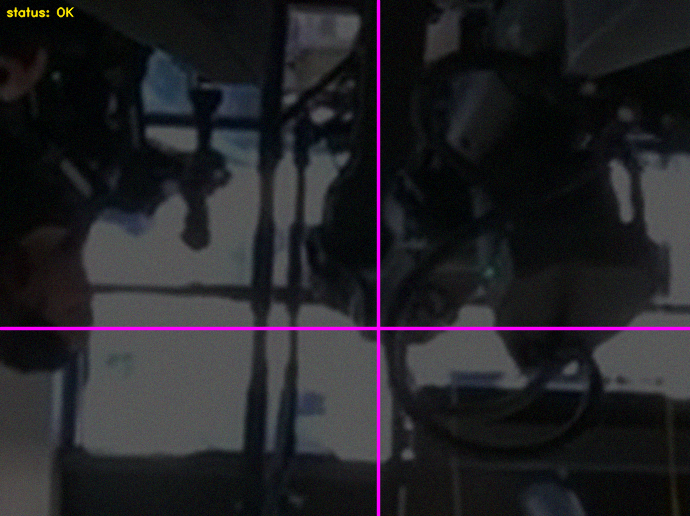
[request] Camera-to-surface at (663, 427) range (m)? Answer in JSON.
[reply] {"value_m": 4.38}
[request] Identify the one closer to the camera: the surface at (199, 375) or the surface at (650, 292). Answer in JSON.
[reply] {"value": "surface at (650, 292)"}
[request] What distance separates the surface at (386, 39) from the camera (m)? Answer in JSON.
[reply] {"value_m": 0.70}
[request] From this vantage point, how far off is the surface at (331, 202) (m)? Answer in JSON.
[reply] {"value_m": 0.72}
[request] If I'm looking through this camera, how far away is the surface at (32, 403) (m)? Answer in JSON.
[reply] {"value_m": 4.25}
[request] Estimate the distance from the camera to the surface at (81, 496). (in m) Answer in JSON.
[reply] {"value_m": 4.60}
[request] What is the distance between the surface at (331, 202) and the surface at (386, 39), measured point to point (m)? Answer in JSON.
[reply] {"value_m": 0.11}
